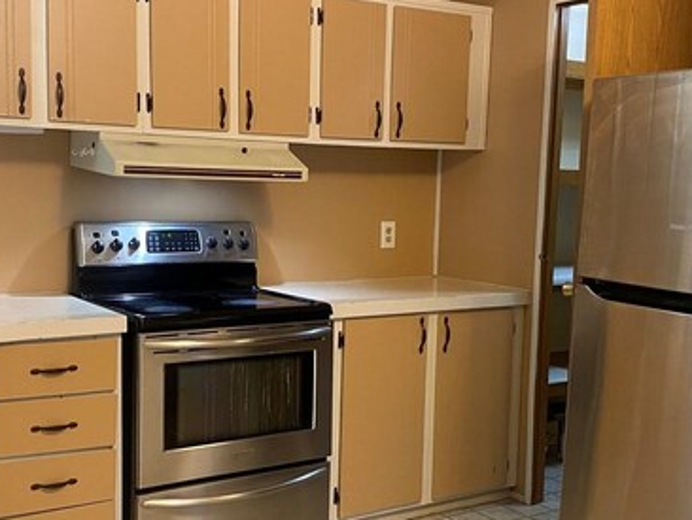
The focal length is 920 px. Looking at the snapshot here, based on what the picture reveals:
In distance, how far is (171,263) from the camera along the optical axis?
343cm

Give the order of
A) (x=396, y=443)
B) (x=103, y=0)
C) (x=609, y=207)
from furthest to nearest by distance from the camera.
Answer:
(x=396, y=443)
(x=103, y=0)
(x=609, y=207)

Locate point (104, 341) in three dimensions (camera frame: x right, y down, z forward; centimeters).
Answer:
(-75, 25, 282)

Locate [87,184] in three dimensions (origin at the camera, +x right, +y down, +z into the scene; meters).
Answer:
(-0.95, -0.28, 3.34)

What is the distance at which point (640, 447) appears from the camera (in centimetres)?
236

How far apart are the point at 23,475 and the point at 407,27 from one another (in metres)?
2.24

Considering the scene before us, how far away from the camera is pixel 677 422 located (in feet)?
7.45

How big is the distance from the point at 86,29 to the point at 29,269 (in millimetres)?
870

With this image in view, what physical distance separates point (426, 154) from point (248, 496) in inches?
73.8

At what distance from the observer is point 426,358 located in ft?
11.8

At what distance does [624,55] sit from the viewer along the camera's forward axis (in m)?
2.59

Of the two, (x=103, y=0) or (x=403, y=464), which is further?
(x=403, y=464)

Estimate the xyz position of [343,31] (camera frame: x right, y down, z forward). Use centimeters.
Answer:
(-1, -88, 357)

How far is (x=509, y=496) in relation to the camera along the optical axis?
13.1 feet

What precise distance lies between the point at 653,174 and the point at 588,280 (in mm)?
348

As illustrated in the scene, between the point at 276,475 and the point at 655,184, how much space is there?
163 centimetres

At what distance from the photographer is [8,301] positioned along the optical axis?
10.1 ft

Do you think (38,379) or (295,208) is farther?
(295,208)

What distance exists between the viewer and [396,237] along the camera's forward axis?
420 centimetres

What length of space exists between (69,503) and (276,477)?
0.73 m

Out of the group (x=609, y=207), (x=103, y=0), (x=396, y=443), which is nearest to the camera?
(x=609, y=207)

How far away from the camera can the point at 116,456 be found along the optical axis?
2883 mm

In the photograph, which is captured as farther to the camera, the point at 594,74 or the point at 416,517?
the point at 416,517
